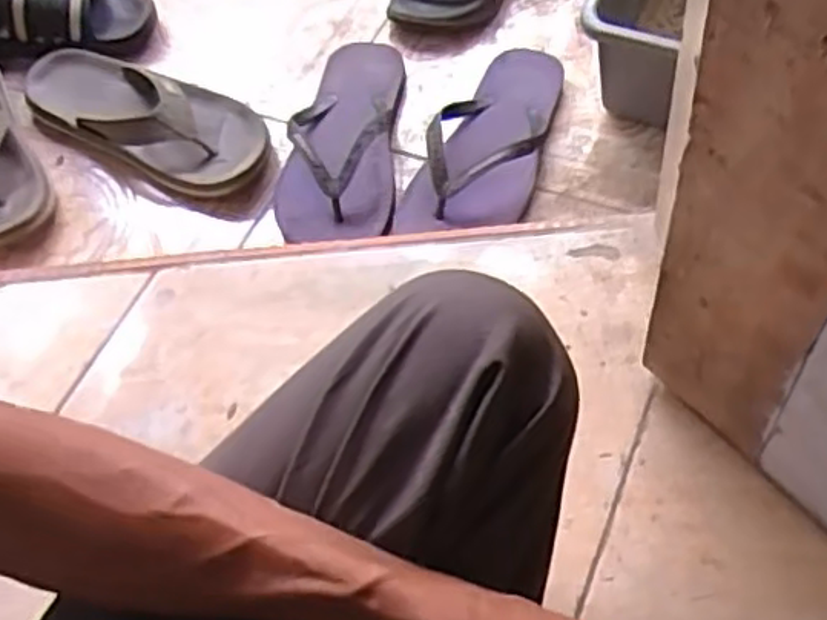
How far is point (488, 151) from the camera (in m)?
0.804
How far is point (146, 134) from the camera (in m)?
0.837
